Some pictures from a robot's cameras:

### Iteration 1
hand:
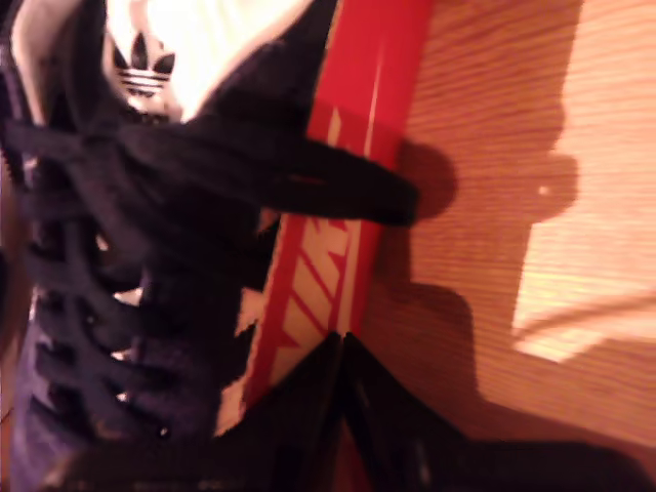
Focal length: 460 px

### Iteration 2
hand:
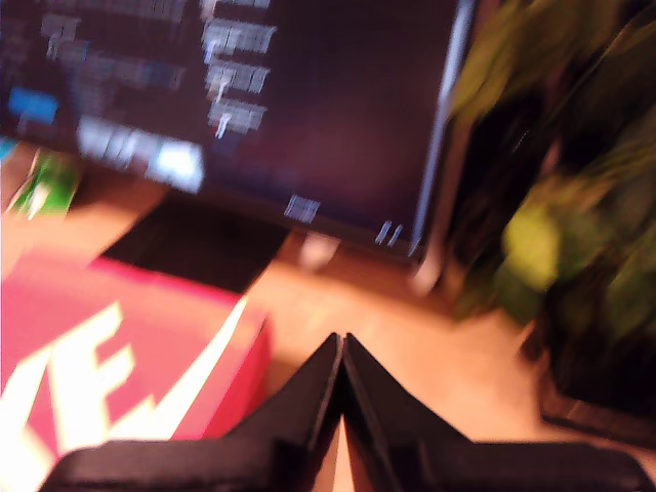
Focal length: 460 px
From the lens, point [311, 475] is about 8.0 centimeters away.
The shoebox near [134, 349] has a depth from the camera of 32.6 centimeters.
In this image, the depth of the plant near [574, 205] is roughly 31.6 centimeters.
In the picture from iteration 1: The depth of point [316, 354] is 11.4 centimeters.
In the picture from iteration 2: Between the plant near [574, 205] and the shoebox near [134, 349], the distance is 31.6 centimeters.
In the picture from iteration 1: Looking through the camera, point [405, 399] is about 9.2 centimeters away.
